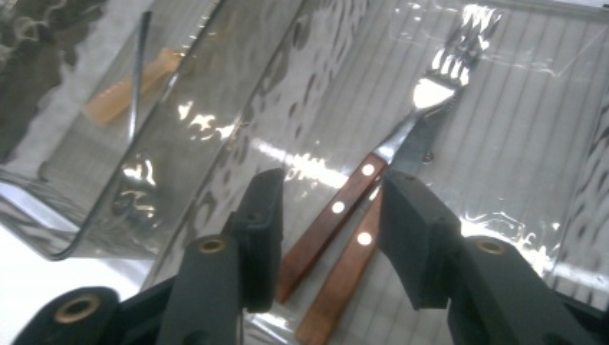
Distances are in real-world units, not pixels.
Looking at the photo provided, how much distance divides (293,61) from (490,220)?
0.134 meters

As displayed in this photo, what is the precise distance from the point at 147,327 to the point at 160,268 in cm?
4.3

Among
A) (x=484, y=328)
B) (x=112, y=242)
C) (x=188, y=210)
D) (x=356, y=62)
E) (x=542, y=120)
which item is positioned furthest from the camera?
(x=356, y=62)

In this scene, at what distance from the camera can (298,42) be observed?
0.501 ft

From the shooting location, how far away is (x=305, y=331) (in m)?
0.161

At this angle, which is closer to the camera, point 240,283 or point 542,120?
point 240,283

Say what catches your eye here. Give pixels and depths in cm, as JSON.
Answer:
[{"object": "wooden-handled fork", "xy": [412, 120], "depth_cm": 19.4}]

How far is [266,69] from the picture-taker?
138 millimetres

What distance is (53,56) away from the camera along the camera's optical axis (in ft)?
0.748

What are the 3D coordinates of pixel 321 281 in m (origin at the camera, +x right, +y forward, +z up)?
(0.010, 0.177, -0.062)

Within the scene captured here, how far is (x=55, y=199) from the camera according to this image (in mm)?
229

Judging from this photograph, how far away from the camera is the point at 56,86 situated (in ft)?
0.777

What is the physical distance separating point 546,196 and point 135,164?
0.209m

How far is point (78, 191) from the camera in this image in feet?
0.771

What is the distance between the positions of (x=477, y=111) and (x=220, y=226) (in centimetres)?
16.2

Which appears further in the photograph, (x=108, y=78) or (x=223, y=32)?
(x=108, y=78)

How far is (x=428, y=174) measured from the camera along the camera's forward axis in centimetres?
18.2

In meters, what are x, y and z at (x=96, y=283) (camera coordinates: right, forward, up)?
(-0.140, 0.210, -0.076)
